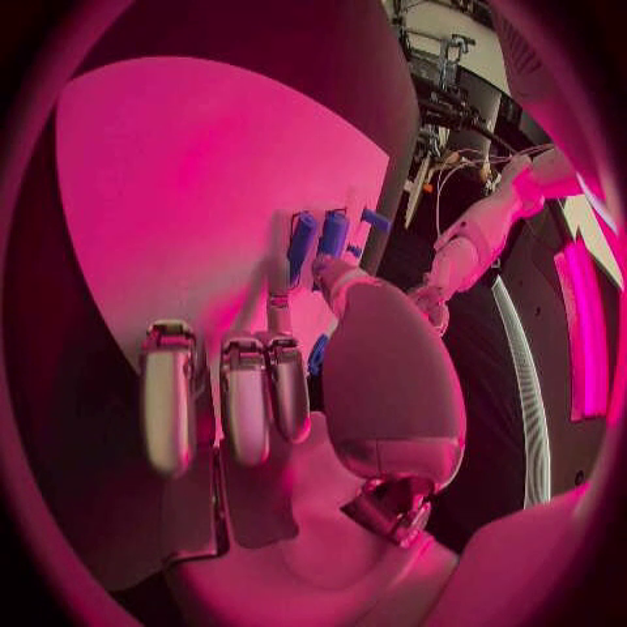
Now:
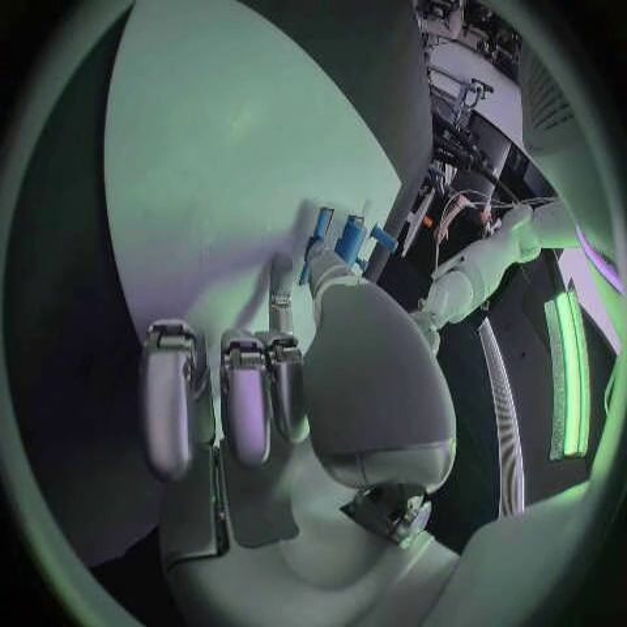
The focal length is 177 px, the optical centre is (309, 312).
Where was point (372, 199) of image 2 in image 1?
[357, 184]
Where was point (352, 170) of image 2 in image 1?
[326, 164]
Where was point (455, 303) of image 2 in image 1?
[460, 272]
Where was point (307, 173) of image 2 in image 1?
[275, 185]
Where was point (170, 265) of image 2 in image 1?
[159, 313]
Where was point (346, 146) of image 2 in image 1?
[314, 143]
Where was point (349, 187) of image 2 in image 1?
[326, 182]
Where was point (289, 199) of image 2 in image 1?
[260, 217]
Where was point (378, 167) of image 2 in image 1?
[357, 152]
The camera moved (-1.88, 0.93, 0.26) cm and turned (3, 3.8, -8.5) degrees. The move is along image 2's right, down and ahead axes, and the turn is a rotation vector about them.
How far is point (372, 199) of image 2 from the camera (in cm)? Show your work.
Same point in image 1: (357, 184)
Lens distortion: too large to triangulate
Depth ≈ 21.4 cm
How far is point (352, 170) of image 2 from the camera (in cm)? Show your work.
Same point in image 1: (326, 164)
Lens distortion: too large to triangulate
Depth ≈ 14.2 cm
